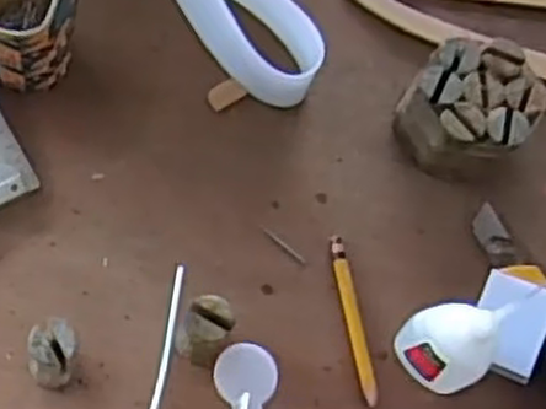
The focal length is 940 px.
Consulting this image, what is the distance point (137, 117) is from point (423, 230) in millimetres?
182

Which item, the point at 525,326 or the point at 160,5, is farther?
the point at 160,5

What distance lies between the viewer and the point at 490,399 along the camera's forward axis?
1.753ft

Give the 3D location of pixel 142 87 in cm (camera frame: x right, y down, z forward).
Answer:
(-8.0, -7.1, 57.1)

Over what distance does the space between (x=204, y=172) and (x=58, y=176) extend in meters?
0.086

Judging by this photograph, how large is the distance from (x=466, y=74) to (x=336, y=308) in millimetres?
154

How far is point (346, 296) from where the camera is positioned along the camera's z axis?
544 millimetres

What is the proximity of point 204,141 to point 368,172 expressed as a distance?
3.96 inches

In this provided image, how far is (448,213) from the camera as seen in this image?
1.889 ft

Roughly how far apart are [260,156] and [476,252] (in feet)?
0.449

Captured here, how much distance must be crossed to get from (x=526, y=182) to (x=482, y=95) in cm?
7.5

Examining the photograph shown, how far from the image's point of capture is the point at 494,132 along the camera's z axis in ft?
1.795

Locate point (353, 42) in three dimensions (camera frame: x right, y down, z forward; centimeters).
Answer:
(5.1, -10.5, 61.6)

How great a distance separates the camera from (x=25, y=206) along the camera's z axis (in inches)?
20.78

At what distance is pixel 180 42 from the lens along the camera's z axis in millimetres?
588

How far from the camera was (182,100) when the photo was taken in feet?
1.880

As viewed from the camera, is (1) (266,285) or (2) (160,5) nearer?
(1) (266,285)

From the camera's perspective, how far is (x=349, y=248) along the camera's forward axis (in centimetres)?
55.8

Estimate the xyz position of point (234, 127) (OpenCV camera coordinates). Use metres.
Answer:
(-0.024, -0.047, 0.574)

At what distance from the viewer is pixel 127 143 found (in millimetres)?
555
